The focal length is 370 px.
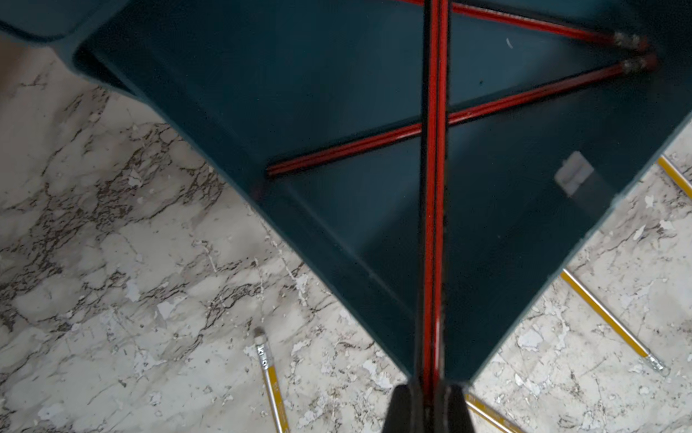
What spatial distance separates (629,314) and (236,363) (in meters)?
0.259

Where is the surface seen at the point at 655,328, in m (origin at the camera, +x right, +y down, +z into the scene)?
(0.208, 0.072, 0.218)

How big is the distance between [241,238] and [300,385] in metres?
0.095

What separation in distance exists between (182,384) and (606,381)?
0.272 meters

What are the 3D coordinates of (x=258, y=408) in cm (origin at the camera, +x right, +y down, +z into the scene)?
(-5.1, 11.2, 25.7)

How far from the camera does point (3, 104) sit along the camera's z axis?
27.9 centimetres

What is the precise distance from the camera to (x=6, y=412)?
10.94 inches

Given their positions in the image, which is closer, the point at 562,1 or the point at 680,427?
the point at 562,1

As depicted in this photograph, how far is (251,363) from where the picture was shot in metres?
0.258

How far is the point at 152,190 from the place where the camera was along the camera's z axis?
266mm

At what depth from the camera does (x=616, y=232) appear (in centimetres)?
22.1

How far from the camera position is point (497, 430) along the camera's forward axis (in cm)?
23.5

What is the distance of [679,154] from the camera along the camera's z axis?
0.214 meters

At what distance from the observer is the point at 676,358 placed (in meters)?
0.217

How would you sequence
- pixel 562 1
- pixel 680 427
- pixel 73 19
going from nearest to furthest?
pixel 73 19
pixel 562 1
pixel 680 427

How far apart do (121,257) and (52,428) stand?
0.103 metres
